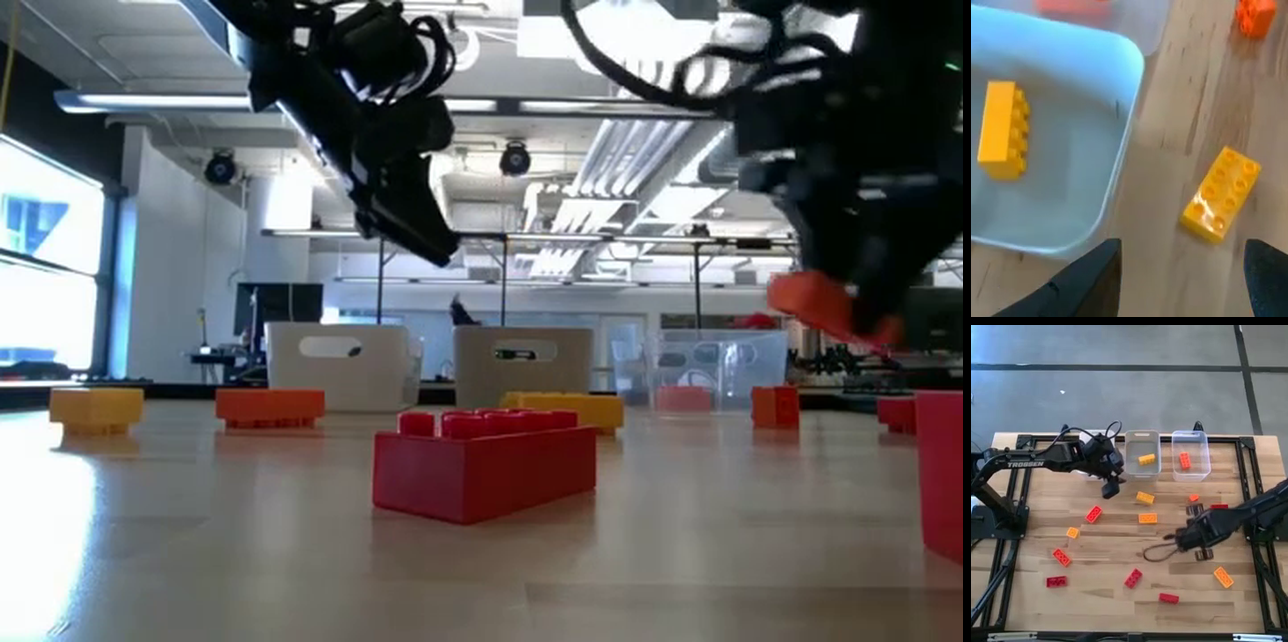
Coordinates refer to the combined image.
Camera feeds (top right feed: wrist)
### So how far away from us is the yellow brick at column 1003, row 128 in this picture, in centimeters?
23.8

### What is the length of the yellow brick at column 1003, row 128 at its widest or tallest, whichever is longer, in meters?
0.071

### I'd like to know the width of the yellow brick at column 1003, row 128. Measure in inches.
1.3

